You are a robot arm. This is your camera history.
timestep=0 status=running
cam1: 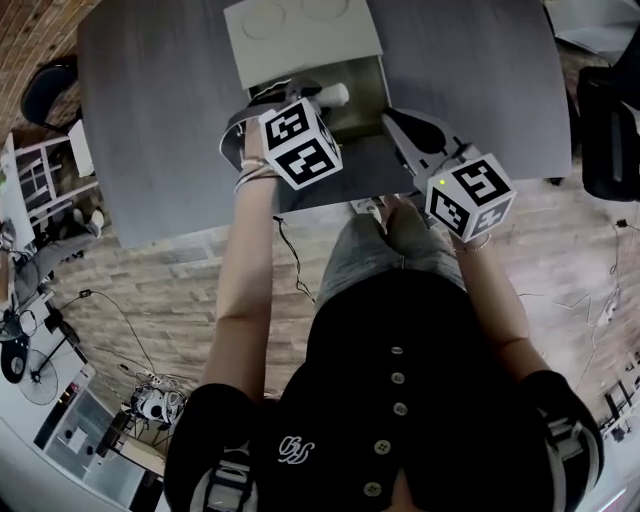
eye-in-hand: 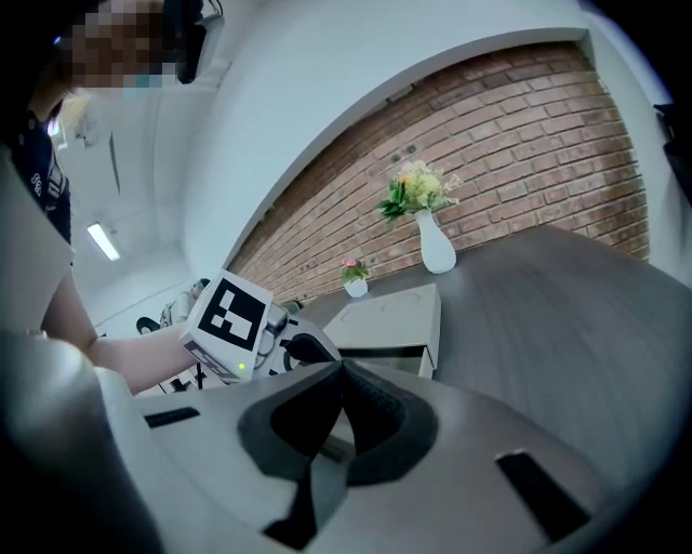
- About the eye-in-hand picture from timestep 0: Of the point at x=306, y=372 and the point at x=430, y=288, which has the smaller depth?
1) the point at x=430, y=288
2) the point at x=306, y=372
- 2
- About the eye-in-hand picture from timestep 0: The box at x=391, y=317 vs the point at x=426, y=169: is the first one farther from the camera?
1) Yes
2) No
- 2
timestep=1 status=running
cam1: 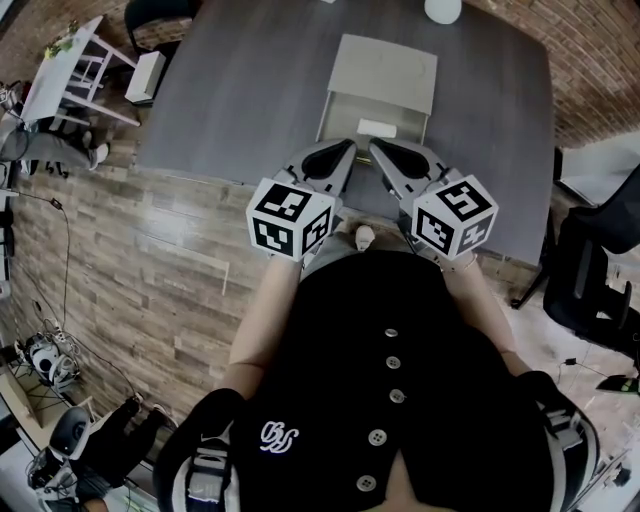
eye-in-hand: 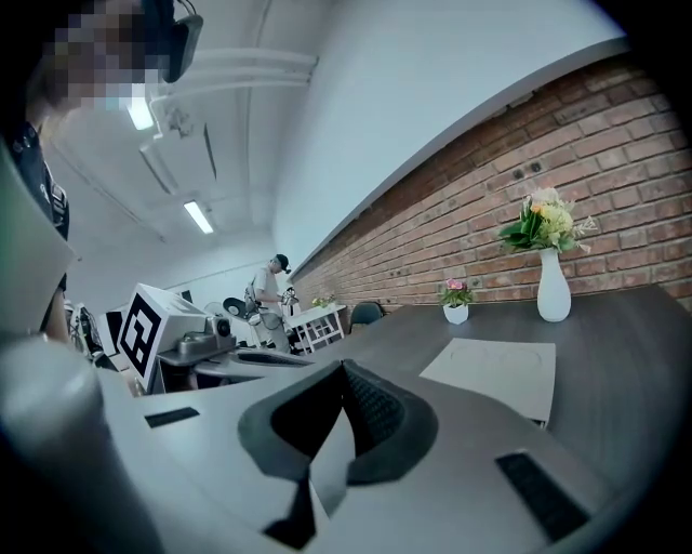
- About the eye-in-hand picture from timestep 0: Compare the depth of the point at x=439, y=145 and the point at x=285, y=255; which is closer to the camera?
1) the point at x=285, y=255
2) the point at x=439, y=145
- 2
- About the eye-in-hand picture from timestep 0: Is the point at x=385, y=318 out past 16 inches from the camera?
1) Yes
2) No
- 2
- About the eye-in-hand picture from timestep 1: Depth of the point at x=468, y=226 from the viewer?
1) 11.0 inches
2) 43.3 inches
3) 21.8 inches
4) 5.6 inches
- 3
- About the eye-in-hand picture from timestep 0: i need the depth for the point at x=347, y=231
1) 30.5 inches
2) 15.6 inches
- 1
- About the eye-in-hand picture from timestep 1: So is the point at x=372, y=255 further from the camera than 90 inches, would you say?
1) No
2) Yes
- 1
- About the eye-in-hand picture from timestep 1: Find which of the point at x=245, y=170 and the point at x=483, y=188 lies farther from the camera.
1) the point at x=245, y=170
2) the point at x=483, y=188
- 1
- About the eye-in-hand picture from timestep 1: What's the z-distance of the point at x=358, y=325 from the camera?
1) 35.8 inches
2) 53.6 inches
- 2
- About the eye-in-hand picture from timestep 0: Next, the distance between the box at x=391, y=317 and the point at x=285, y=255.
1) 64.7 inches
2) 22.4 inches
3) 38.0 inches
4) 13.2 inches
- 3
